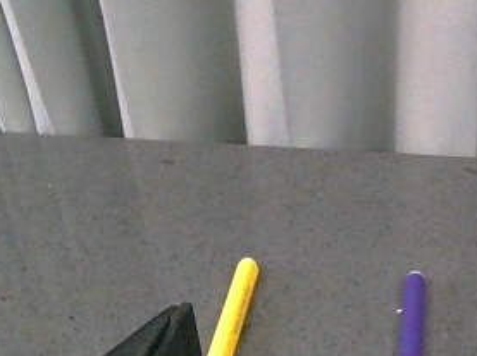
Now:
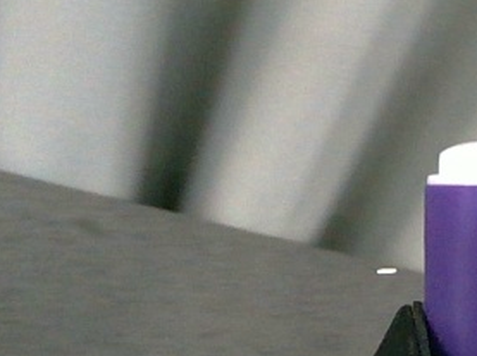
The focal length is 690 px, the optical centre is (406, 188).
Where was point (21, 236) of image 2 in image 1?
[441, 178]
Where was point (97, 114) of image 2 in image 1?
[465, 104]
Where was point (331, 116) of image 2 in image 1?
out of view
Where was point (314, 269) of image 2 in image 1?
out of view
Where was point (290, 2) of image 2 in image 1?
out of view
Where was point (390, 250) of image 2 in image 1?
out of view
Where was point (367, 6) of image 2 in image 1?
out of view
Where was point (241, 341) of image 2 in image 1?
out of view
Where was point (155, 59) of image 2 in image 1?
out of view
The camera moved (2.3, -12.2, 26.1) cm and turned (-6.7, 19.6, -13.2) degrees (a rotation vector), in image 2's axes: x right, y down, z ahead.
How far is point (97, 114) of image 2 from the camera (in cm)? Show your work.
Same point in image 1: (465, 104)
Lens distortion: small
Corrected for the turn = (465, 104) rotated by (6.7, -19.6, 13.2) degrees = (254, 6)
Shift in x = 254 - 97 = 157 px
Pixels from centre = 254 - 406 = -152 px
Depth = (focal length × move right - pixels from centre × move ahead) / shift = (690 × 2.3 - (-152) × 26.1) / 157 = (1587 - (-3967.2)) / 157 = 5554.2 / 157 = 35.4 cm
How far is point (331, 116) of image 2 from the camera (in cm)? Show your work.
Same point in image 1: out of view, so can't triangulate
Depth ≈ 36.5 cm
